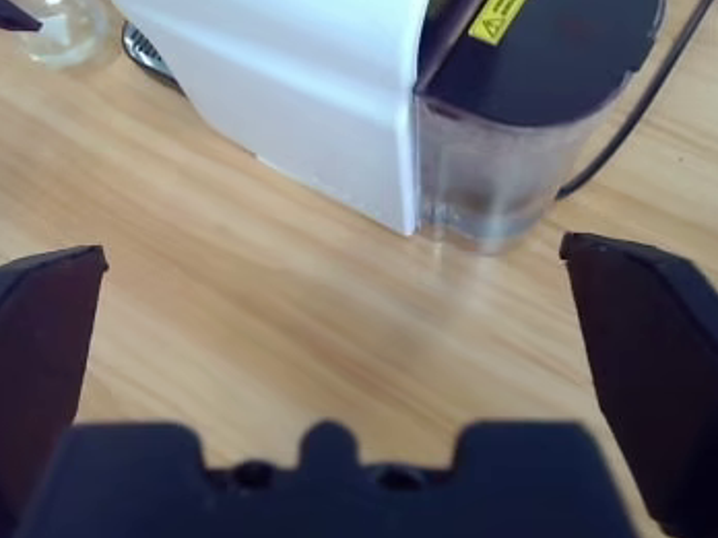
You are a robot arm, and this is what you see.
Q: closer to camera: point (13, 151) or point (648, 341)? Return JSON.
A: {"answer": "point (648, 341)"}
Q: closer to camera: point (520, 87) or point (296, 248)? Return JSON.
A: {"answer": "point (520, 87)"}
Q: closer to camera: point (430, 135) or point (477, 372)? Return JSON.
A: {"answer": "point (430, 135)"}
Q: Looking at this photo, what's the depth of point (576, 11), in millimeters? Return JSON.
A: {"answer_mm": 244}
